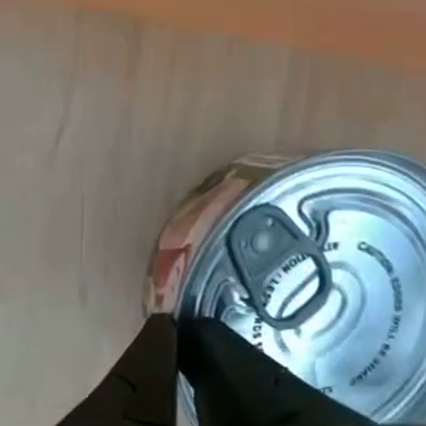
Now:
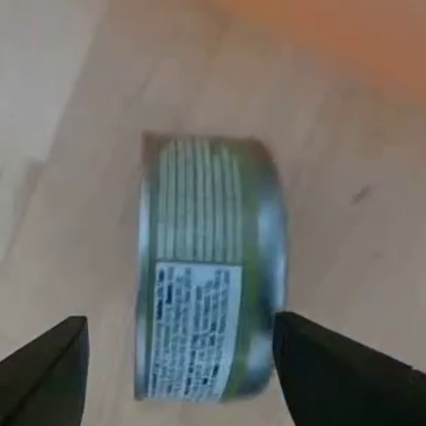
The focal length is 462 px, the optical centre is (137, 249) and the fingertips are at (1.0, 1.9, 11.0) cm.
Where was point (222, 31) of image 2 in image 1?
[137, 39]
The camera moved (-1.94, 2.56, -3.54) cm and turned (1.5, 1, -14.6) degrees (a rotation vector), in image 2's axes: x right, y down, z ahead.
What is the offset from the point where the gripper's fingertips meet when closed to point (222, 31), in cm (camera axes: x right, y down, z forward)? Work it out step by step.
Same point in image 1: (137, 39)
Lens distortion: small
With the camera's turn undone = (137, 39) rotated by (-1.5, -1, 14.6) degrees = (180, 59)
Disparity in x = 180 - 222 = -42 px
Pixels from centre = 180 - 137 = 43 px
Depth = (focal length × move right - pixels from centre × move ahead) / disparity = (462 × (-1.94) - 43 × (-3.54)) / (-42) = (-896.28 - (-152.22)) / (-42) = -744.06 / (-42) = 17.7 cm
Right of the camera = (x - centre x) × depth / focal length = (222 - 137) × 17.7 / 462 = 3.3 cm
Down from the camera = (y - centre y) × depth / focal length = (31 - 249) × 17.7 / 462 = -8.4 cm
Offset = (right, down, depth) - fingertips = (3.3, -8.4, 17.7) - (1.0, 1.9, 11.0) = (2.3, -10.3, 6.7) cm
Between the fingers? no
